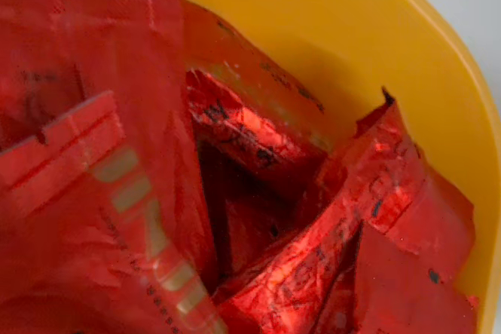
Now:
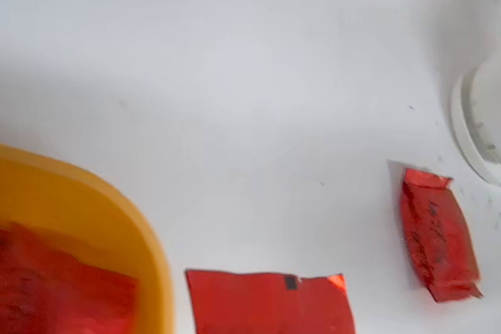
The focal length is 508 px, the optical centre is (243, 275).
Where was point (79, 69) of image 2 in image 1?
out of view
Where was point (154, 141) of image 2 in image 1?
hidden
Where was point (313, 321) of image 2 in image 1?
moved
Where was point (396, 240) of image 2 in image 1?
out of view
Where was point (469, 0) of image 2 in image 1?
out of view
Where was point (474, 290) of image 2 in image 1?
out of view
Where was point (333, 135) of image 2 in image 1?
out of view
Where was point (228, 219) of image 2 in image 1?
hidden
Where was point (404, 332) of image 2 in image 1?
out of view
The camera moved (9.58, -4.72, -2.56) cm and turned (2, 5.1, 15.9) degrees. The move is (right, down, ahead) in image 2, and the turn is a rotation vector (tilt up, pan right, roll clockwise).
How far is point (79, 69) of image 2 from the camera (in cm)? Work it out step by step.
In image 1: out of view, so can't triangulate
Depth by eye ≈ 28.7 cm
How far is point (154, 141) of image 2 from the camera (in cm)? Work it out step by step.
In image 1: hidden, so can't triangulate
Depth by eye ≈ 30.1 cm
